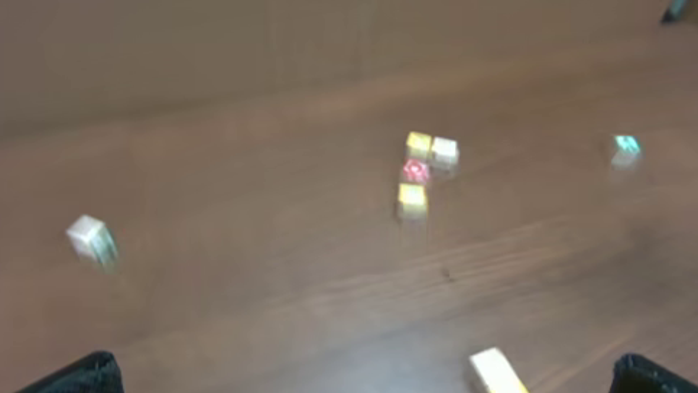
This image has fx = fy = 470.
**Depth estimate for the spot at pixel (x=272, y=373), please.**
The estimated depth of the spot at pixel (x=272, y=373) from the camera is 0.44 meters.

**Hey, which is nearer the camera, the spot at pixel (x=442, y=198) or the spot at pixel (x=403, y=3)?**
The nearer to the camera, of the spot at pixel (x=442, y=198) and the spot at pixel (x=403, y=3), is the spot at pixel (x=442, y=198).

**how far between the spot at pixel (x=442, y=198) and the spot at pixel (x=272, y=373)**
The real-world distance between the spot at pixel (x=442, y=198) and the spot at pixel (x=272, y=373) is approximately 0.30 meters.

**Seen from the camera, which is farther off, the spot at pixel (x=54, y=285) or the spot at pixel (x=253, y=385)?**
From the camera's viewpoint, the farther of the spot at pixel (x=54, y=285) and the spot at pixel (x=253, y=385) is the spot at pixel (x=54, y=285).

**How far does the spot at pixel (x=175, y=75) sit from the spot at pixel (x=253, y=385)?**
From the spot at pixel (x=253, y=385) to the spot at pixel (x=175, y=75) it is 0.46 meters.

**How far would I have to move to get from the spot at pixel (x=54, y=285) to the spot at pixel (x=403, y=3) in a straight line?**
The segment joining the spot at pixel (x=54, y=285) and the spot at pixel (x=403, y=3) has a length of 0.61 meters.

**what is distance of the spot at pixel (x=535, y=175) to the camera**
By my estimate, the spot at pixel (x=535, y=175) is 0.64 meters from the camera.

**How far away does the spot at pixel (x=175, y=75) sit from the point where this was shot?**
Along the camera's viewing axis, the spot at pixel (x=175, y=75) is 0.69 meters out.

